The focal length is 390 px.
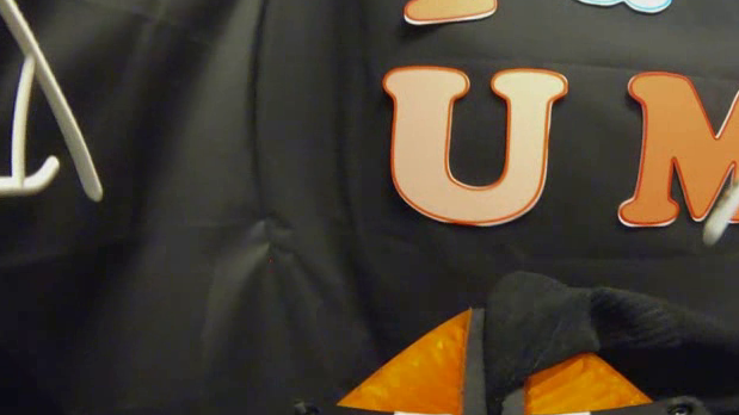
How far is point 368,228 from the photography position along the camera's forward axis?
75.0cm

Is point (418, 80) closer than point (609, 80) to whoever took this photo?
No

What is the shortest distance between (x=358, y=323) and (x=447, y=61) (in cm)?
62.9

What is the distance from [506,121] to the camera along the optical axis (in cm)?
58.8

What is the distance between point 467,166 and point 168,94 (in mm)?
559

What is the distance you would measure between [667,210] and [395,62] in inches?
22.60

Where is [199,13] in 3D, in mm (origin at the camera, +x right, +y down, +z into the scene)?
(-361, -377, 599)

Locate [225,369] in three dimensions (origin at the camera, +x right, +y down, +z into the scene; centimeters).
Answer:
(-32.1, 37.7, 67.7)

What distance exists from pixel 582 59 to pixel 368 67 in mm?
396

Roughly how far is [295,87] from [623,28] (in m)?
0.641

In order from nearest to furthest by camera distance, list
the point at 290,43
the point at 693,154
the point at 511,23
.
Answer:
the point at 693,154 < the point at 511,23 < the point at 290,43

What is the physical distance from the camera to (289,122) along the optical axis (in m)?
0.743

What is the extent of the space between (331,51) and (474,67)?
0.978ft

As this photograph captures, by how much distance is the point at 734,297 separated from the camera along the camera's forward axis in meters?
0.453

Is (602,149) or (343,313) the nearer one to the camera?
(602,149)

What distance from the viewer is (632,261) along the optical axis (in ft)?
1.781

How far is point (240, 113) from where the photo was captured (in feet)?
2.412

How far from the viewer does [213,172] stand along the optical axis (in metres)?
0.698

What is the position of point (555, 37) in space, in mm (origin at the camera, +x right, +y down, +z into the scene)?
(302, -324, 524)

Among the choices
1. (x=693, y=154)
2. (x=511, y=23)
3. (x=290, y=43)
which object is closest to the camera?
(x=693, y=154)

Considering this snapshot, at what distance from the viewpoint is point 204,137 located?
677mm

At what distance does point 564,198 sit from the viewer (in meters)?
0.573
